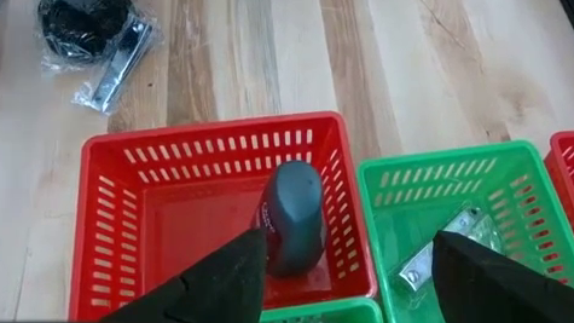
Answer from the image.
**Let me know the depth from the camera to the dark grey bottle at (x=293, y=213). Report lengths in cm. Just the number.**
15.8

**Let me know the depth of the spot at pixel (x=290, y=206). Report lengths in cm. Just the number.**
15.8

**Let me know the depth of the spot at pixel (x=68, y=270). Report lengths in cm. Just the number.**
25.7

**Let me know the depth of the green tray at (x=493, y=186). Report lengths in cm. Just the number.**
25.5

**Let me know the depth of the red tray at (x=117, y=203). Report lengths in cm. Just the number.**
24.7

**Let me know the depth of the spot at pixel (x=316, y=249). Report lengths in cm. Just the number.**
19.0

